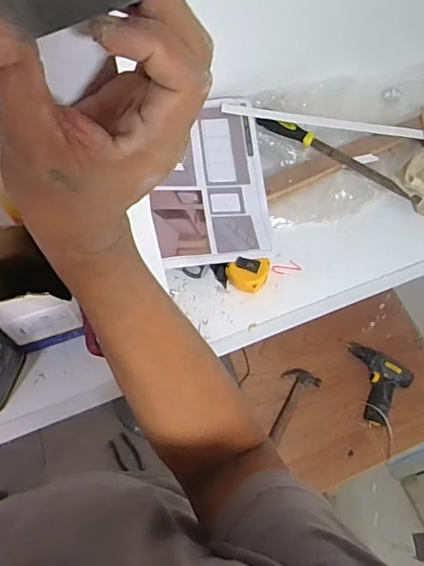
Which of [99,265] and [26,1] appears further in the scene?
[99,265]

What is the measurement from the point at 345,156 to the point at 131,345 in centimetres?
58.1

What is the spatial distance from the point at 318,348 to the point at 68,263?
4.110 ft

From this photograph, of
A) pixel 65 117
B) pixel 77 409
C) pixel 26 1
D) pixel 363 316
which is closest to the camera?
pixel 26 1

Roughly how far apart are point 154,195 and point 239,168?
14.2 cm

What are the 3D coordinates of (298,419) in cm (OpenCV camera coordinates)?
(25.6, 39.4, 141.2)

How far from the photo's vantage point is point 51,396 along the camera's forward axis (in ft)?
2.29

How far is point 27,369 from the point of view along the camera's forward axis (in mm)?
677

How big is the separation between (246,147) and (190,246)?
196 millimetres

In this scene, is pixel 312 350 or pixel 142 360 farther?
pixel 312 350

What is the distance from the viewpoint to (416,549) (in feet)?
6.50

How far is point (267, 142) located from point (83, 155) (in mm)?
622

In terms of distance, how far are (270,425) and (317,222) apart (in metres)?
0.84

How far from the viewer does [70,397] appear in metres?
0.70

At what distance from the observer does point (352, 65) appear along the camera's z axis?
2.906 ft

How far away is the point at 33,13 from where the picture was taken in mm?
154

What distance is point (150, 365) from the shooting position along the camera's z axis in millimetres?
329

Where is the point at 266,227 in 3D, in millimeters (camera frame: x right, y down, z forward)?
(86, -84, 738)

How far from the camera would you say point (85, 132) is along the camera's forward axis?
220mm

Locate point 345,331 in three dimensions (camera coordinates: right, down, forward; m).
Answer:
(0.409, 0.147, 1.462)

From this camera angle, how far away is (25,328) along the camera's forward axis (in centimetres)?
61.9

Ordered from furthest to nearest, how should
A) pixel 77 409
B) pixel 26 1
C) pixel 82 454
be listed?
pixel 82 454
pixel 77 409
pixel 26 1

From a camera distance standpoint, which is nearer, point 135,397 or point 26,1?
point 26,1
